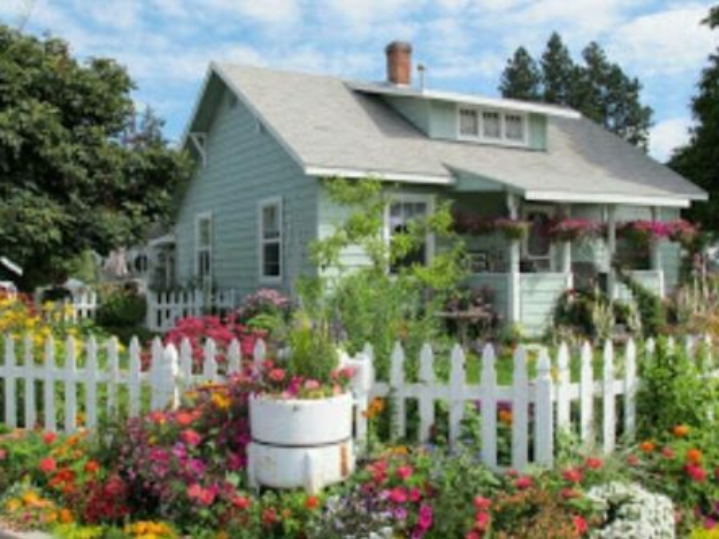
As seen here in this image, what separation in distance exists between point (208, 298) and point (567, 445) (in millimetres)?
12110

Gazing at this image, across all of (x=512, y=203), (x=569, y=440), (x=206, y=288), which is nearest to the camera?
(x=569, y=440)

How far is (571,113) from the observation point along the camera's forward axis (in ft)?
60.7

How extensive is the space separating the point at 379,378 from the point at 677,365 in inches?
76.2

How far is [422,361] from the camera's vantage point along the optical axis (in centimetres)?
503

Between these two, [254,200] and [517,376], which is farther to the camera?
[254,200]

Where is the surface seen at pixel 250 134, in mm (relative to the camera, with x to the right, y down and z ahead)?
(-2115, -2623, 15629)

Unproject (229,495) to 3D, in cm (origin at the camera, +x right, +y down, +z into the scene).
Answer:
(-71, 124, 440)

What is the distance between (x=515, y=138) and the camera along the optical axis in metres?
18.2

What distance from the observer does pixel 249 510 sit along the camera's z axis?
4340 millimetres

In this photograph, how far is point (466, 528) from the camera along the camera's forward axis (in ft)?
13.3

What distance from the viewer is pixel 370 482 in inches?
172

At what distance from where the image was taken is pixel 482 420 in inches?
192

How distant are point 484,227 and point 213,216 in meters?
6.26

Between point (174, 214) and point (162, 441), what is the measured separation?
47.9ft

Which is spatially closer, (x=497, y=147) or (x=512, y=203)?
(x=512, y=203)

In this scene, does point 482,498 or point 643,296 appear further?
point 643,296

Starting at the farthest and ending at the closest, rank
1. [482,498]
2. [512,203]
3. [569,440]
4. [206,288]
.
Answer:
[206,288] → [512,203] → [569,440] → [482,498]

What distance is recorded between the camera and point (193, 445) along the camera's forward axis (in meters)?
4.59

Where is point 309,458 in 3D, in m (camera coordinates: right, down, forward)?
(-0.28, 1.04, 4.45)

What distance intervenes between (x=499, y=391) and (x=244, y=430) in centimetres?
155

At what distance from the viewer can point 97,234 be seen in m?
12.8

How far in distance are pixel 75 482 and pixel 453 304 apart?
30.9 feet
